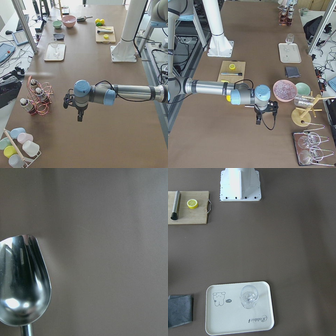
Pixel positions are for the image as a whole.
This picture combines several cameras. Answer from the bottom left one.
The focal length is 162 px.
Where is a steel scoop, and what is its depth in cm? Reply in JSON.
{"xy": [20, 282], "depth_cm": 26.7}
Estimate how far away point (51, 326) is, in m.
0.291
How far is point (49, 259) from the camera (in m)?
0.289
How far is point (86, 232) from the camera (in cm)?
28.9
